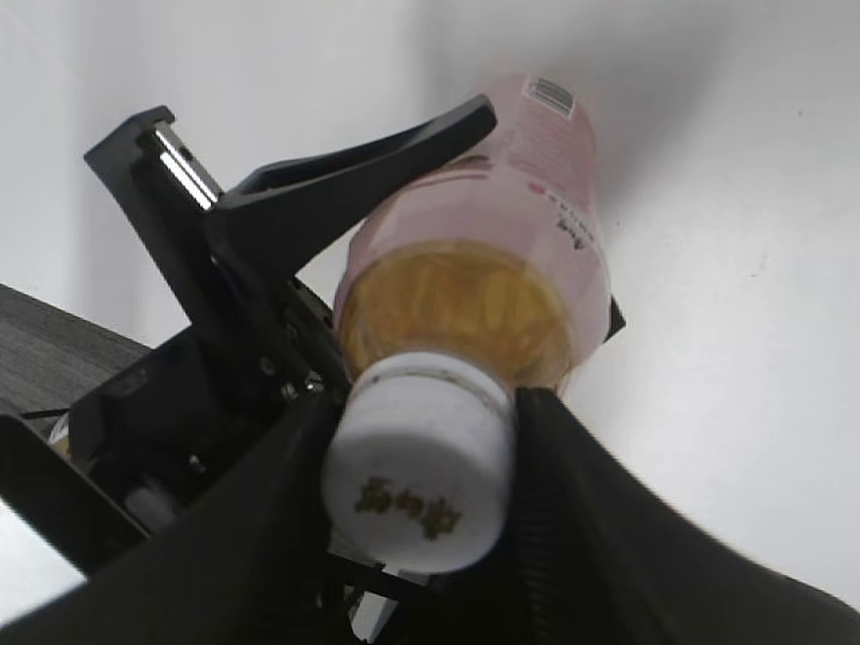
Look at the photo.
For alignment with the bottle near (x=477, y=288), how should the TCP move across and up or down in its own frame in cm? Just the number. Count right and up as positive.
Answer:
0.9, 2.8
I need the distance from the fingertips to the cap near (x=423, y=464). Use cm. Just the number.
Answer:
3.2
